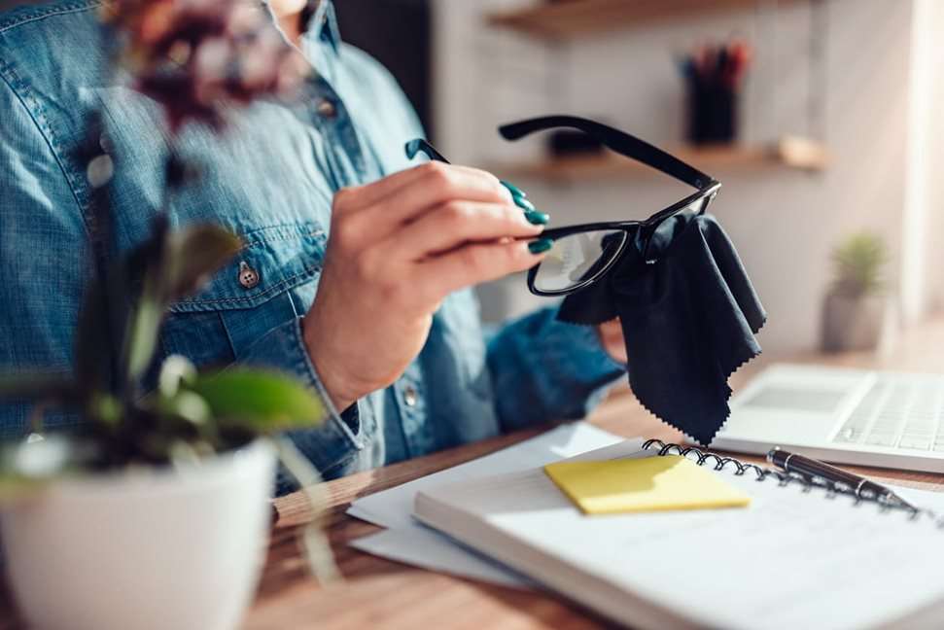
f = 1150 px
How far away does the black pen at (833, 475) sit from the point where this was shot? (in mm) 521
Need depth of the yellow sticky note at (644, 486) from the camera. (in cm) 48.6
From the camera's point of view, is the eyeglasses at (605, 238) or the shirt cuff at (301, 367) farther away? eyeglasses
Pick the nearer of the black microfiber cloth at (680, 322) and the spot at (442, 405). black microfiber cloth at (680, 322)
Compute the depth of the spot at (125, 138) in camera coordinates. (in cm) 63.1
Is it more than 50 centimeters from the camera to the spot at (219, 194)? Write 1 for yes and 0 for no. 1
